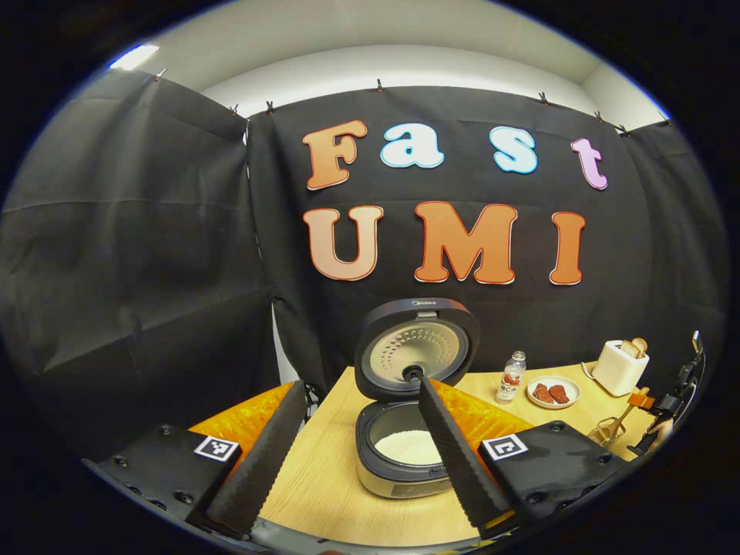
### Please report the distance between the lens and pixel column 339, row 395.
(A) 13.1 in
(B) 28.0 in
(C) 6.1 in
B

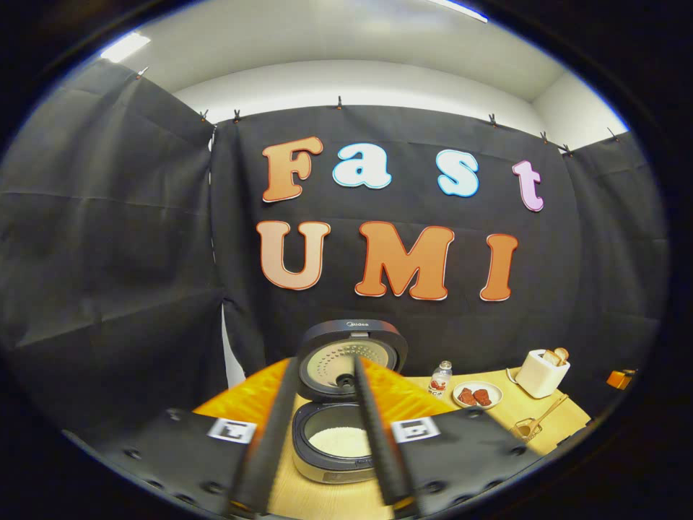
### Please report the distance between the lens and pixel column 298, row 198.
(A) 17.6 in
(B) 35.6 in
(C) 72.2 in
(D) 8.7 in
B

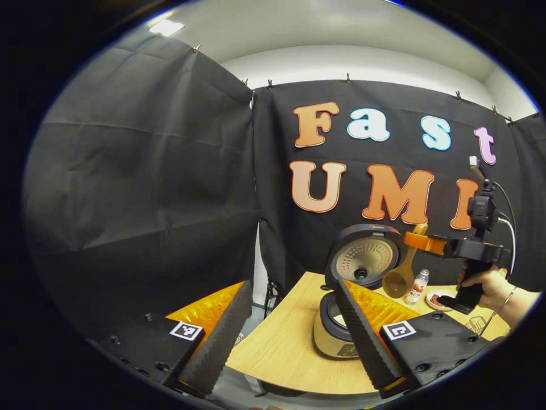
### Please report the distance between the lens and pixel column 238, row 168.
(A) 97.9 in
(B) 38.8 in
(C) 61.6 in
B

